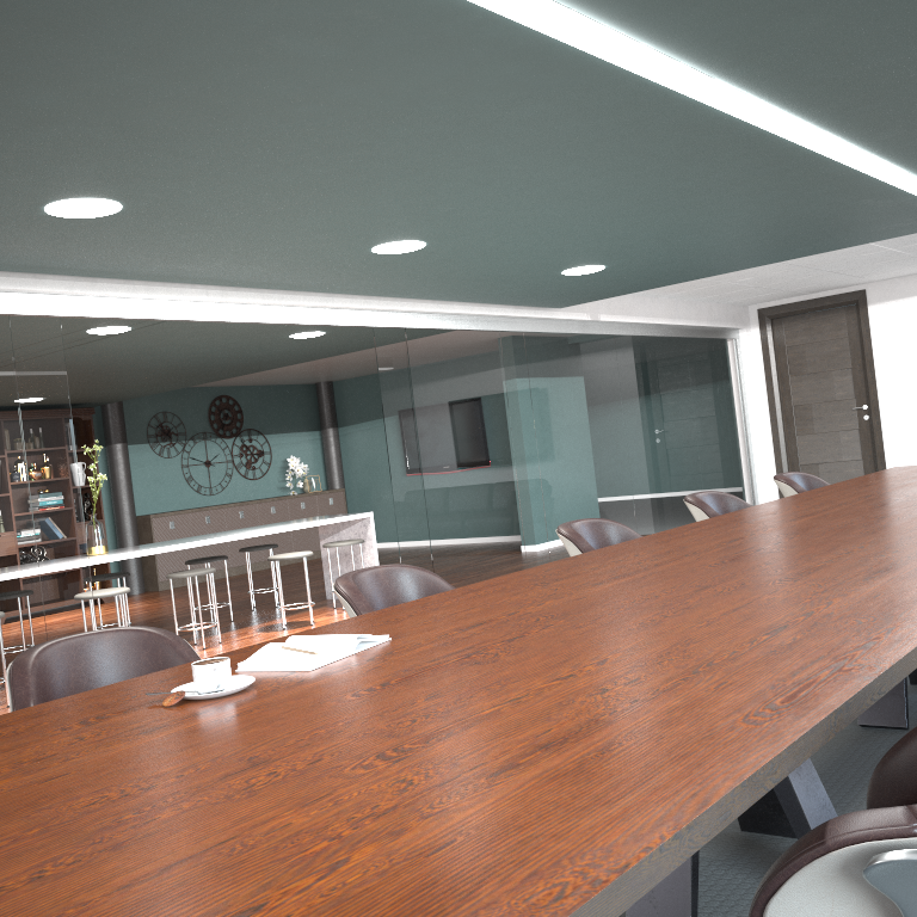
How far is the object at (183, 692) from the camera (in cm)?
182.4
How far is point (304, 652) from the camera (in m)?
2.107
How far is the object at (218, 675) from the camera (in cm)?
186.2
